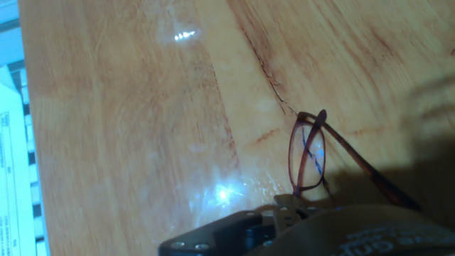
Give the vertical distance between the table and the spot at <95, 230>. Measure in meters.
Its height is 0.000 metres.
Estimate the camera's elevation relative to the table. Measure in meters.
The camera is at 0.251 metres.
